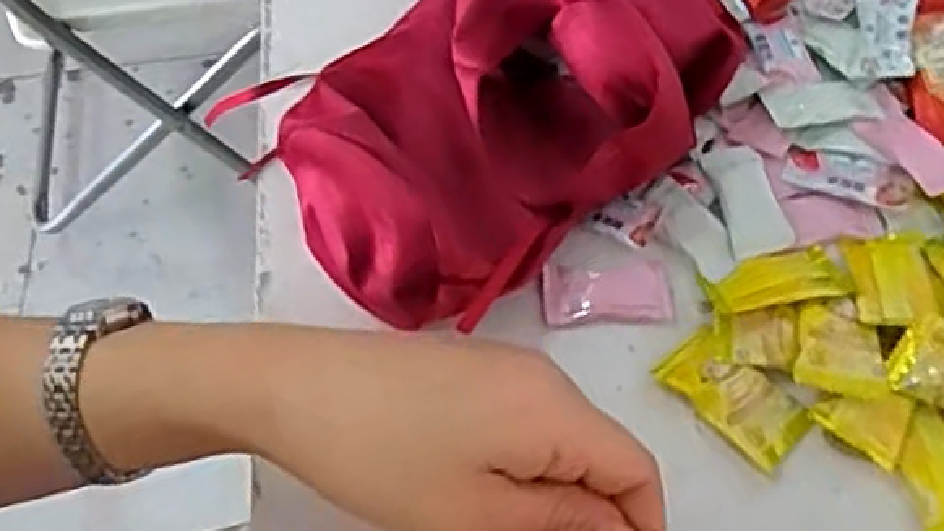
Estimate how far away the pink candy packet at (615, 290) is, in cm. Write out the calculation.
Opposite edges: (541, 297), (670, 290)
Physical span ≈ 5.5 cm
Apparent span = √((670 − 541)² + (297 − 290)²) = 129 px
Focal length ≈ 990 px
Depth = focal length × physical span ÷ apparent span = 990 × 5.5 ÷ 129 = 42.2 cm
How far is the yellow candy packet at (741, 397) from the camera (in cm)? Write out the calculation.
Opposite edges: (679, 344), (797, 445)
Physical span ≈ 6.1 cm
Apparent span = √((797 − 679)² + (445 − 344)²) = 155 px
Depth = focal length × physical span ÷ apparent span = 990 × 6.1 ÷ 155 = 39.0 cm
